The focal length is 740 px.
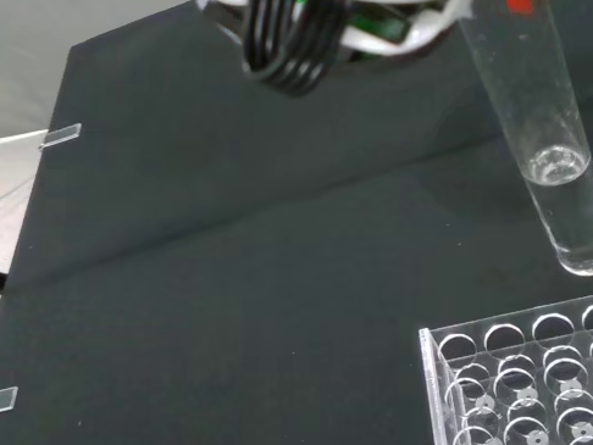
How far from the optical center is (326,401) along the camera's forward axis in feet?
1.545

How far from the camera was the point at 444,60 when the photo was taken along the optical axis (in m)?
0.612

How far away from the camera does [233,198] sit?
612 millimetres

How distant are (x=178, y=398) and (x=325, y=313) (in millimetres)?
115

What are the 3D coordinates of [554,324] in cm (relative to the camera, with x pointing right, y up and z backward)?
(14.1, -5.6, -40.6)

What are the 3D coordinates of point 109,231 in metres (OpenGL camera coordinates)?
(-0.160, -0.007, -0.648)

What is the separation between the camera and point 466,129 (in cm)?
55.8

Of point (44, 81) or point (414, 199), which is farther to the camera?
point (44, 81)

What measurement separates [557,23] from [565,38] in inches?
0.80

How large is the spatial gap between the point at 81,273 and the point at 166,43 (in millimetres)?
287

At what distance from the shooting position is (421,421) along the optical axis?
43.9 centimetres

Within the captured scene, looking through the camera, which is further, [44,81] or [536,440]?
[44,81]

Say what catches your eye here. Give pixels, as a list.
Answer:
- test tube (554,156)

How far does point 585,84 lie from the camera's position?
54.0cm

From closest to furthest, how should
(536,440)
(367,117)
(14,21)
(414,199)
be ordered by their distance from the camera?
(536,440)
(414,199)
(367,117)
(14,21)

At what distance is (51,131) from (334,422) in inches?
18.59

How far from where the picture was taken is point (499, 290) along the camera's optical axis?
470 millimetres

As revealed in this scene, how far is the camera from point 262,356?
0.509 metres
